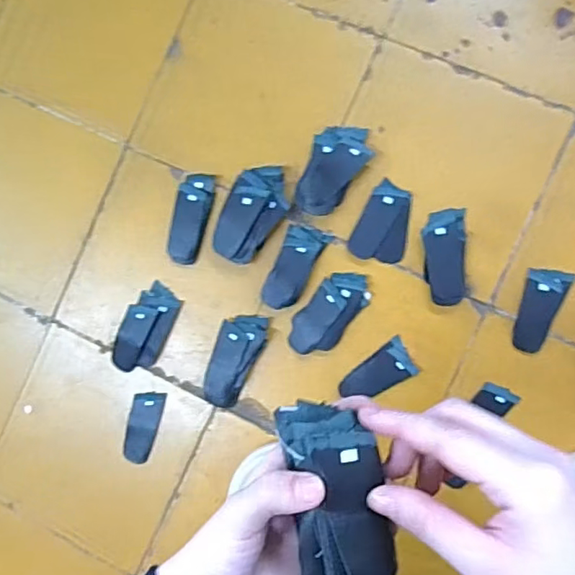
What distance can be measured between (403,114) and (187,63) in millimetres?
225

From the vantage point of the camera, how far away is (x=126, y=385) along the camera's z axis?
22.89 inches

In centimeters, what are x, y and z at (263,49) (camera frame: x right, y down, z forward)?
(-2.4, -24.0, 56.8)

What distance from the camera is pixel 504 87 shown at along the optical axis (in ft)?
1.767

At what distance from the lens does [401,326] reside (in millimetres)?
544

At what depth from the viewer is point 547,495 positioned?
0.748 ft

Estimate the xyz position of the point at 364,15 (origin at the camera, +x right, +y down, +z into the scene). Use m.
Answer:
(0.076, -0.268, 0.556)

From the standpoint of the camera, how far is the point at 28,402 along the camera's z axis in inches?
23.57

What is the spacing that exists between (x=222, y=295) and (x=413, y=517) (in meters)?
0.353

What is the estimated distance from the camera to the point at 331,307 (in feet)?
1.791

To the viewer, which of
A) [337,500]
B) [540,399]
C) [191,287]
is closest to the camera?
[337,500]

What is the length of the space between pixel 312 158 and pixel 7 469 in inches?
17.95

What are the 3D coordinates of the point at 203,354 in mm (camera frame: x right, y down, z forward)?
(-85, 68, 572)

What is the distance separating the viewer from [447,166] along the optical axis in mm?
542

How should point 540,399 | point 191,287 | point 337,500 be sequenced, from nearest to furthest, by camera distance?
point 337,500
point 540,399
point 191,287

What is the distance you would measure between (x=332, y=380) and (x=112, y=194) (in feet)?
0.969

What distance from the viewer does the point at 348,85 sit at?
1.828ft

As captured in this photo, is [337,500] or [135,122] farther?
[135,122]

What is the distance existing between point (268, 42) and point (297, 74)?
4.5 cm

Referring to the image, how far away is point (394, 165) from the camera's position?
1.798 feet

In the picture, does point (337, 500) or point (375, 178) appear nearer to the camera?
point (337, 500)

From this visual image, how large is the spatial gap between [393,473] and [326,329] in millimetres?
276
